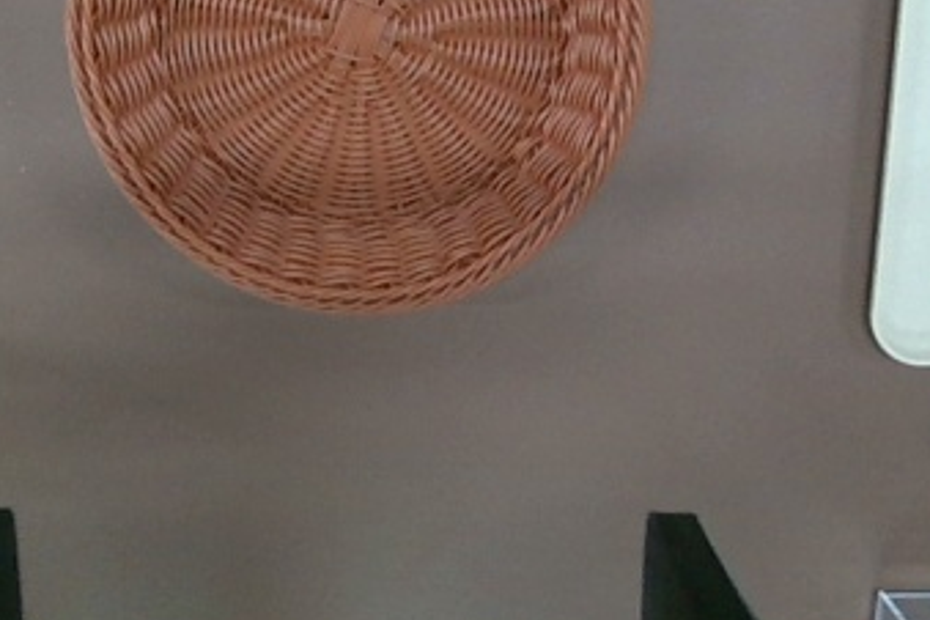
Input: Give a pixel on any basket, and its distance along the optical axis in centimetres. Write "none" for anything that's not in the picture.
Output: (355, 20), 58 centimetres
